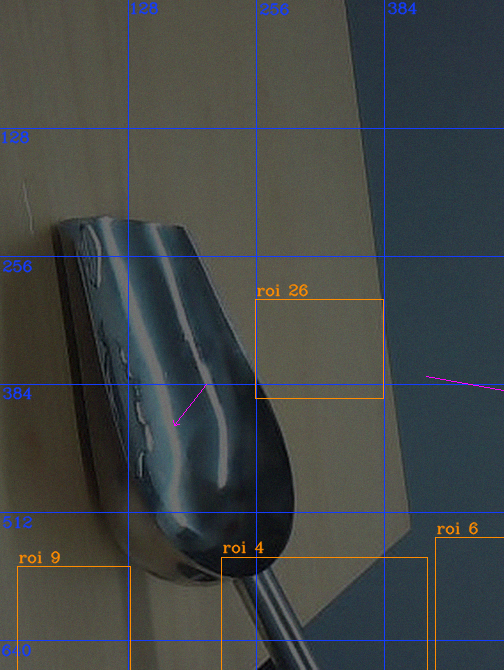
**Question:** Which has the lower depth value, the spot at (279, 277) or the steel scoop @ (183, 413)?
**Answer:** the steel scoop @ (183, 413)

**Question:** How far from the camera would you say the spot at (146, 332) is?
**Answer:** 35.7cm

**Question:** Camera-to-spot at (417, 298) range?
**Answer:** 175.2cm

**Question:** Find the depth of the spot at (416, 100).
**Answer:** 172.7cm

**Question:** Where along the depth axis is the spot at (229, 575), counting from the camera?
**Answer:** 31.9cm

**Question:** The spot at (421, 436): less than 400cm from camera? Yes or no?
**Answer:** yes

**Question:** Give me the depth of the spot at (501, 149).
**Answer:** 165.3cm

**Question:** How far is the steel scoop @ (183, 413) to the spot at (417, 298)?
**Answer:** 144.3cm

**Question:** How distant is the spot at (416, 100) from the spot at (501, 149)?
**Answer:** 20.7cm

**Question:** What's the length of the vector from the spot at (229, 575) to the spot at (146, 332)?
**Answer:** 11.2cm

